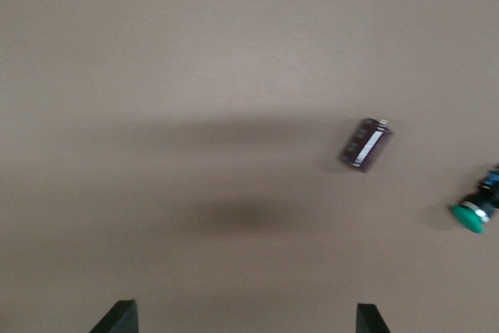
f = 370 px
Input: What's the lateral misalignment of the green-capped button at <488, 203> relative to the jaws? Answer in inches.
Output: 9.5 inches right
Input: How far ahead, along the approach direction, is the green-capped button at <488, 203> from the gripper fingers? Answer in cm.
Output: about 23.1 centimetres
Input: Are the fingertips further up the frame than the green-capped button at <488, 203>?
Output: no
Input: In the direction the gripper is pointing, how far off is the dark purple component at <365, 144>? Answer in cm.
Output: about 21.9 centimetres
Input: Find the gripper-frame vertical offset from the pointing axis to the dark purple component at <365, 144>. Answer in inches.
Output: 2.6 inches up
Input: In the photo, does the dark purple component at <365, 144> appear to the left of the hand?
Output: no
